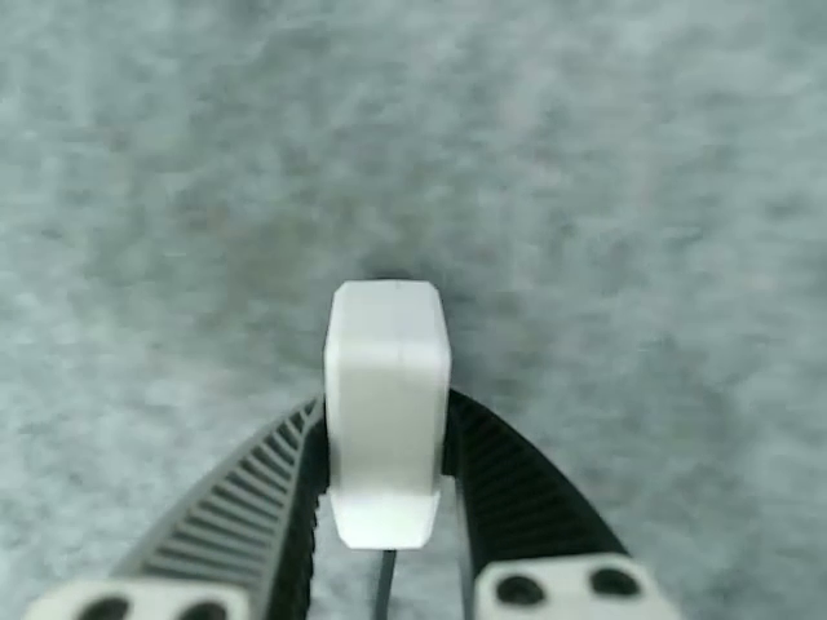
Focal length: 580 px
Could you tell me the width of the clamped white block at (384,362)? In centimeters, please.

2.2 cm

Need to know how long the clamped white block at (384,362) is before moving on. In centimeters, please.

5.7 cm

